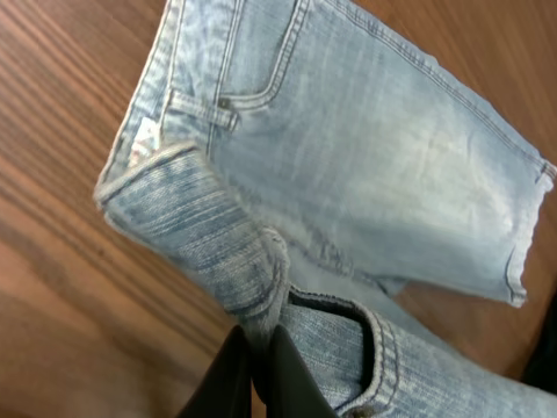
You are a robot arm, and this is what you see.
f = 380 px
the spot at pixel <549, 312> depth from viewpoint ... 58.0 cm
estimated depth of the spot at pixel <23, 215> ... 22.5 cm
the spot at pixel <82, 129> z-depth ... 23.5 cm
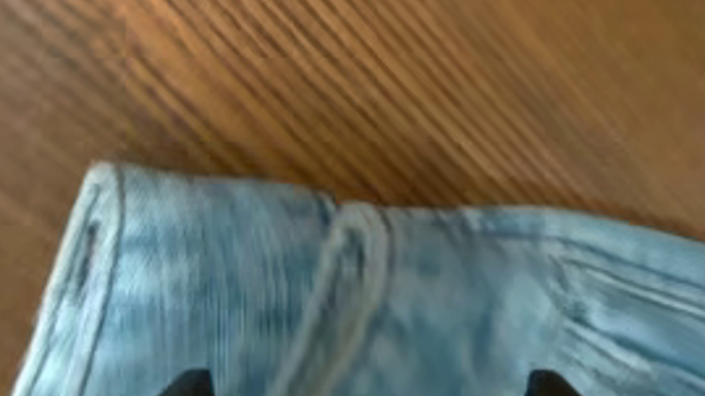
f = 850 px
the spot at pixel <203, 216> depth from viewpoint ... 14.7 cm
estimated depth of the spot at pixel <30, 326> ... 14.3 cm
the spot at pixel <362, 187> z-depth ... 15.7 cm
